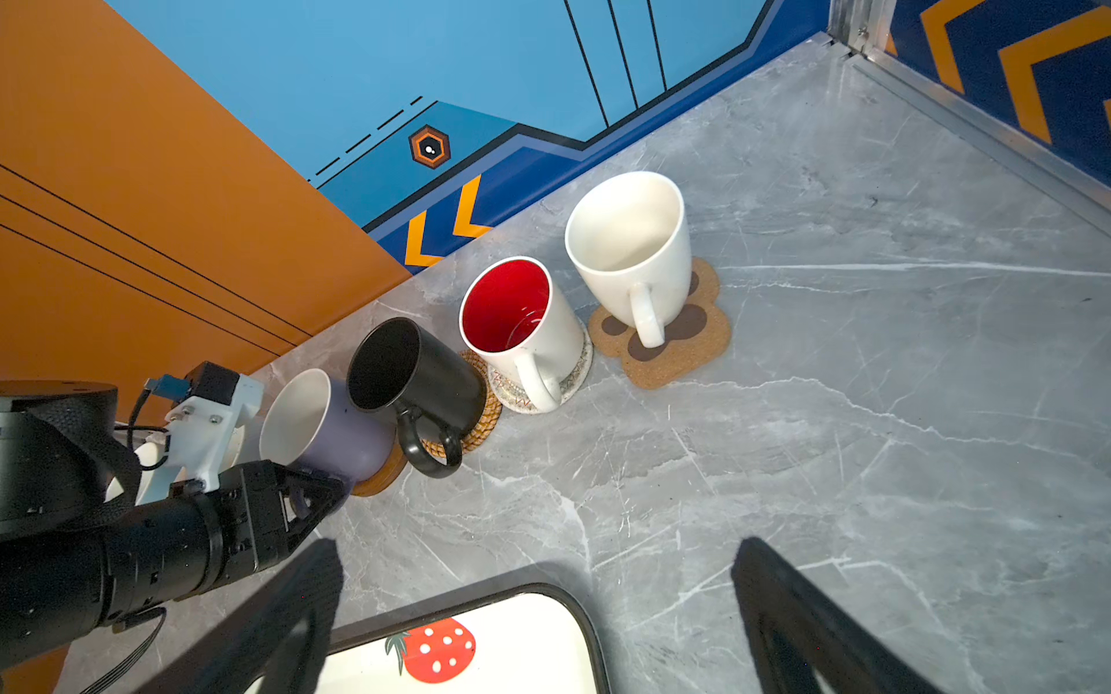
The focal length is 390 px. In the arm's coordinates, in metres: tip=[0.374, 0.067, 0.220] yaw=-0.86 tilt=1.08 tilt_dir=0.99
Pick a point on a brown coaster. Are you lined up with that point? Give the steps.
Brown coaster: pixel (696, 336)
Going straight down, the gripper lands at: (681, 576)
Offset right in the picture ≈ 0.042 m
Offset up in the picture ≈ 0.156 m
Picture right, in the arm's axes = (cos(yaw), sin(yaw)) = (cos(-0.86), sin(-0.86)) = (0.652, -0.758)
Picture up, in the arm's axes = (-sin(yaw), cos(yaw)) = (0.758, 0.652)
Move = offset right · picture right + offset up · picture up = 0.042 · (0.652, -0.758) + 0.156 · (0.758, 0.652) = (0.146, 0.070) m
Target = tip + move = (0.374, 0.067) + (0.146, 0.070) = (0.520, 0.137) m
Distance to move = √(0.146² + 0.070²) = 0.162 m
Lined up (within 0.02 m)? 0.162 ≥ 0.02, so no
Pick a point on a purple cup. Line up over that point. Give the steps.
Purple cup: pixel (322, 435)
Going straight down, the gripper lands at: (681, 576)
Offset right in the picture ≈ -0.259 m
Offset up in the picture ≈ 0.098 m
Picture right, in the arm's axes = (cos(yaw), sin(yaw)) = (cos(-0.86), sin(-0.86)) = (0.652, -0.758)
Picture up, in the arm's axes = (-sin(yaw), cos(yaw)) = (0.758, 0.652)
Move = offset right · picture right + offset up · picture up = -0.259 · (0.652, -0.758) + 0.098 · (0.758, 0.652) = (-0.095, 0.260) m
Target = tip + move = (0.374, 0.067) + (-0.095, 0.260) = (0.279, 0.327) m
Distance to move = √((-0.095)² + 0.260²) = 0.277 m
Lined up to begin with (within 0.02 m)? 0.277 ≥ 0.02, so no
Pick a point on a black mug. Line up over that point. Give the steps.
Black mug: pixel (395, 350)
Going straight down, the gripper lands at: (681, 576)
Offset right in the picture ≈ -0.213 m
Offset up in the picture ≈ 0.171 m
Picture right, in the arm's axes = (cos(yaw), sin(yaw)) = (cos(-0.86), sin(-0.86)) = (0.652, -0.758)
Picture up, in the arm's axes = (-sin(yaw), cos(yaw)) = (0.758, 0.652)
Move = offset right · picture right + offset up · picture up = -0.213 · (0.652, -0.758) + 0.171 · (0.758, 0.652) = (-0.009, 0.273) m
Target = tip + move = (0.374, 0.067) + (-0.009, 0.273) = (0.365, 0.340) m
Distance to move = √((-0.009)² + 0.273²) = 0.273 m
Lined up to begin with (within 0.02 m)? 0.273 ≥ 0.02, so no
